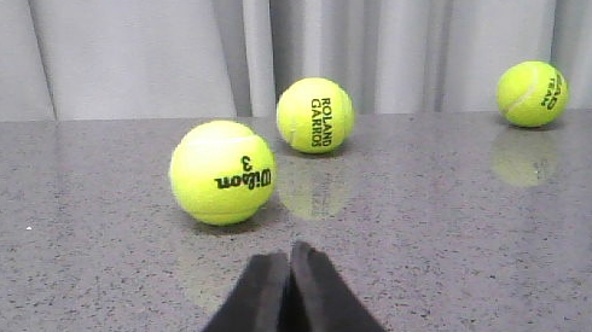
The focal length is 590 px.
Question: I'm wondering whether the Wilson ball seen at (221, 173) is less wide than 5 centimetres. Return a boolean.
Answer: false

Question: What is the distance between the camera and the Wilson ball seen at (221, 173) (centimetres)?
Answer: 36.2 centimetres

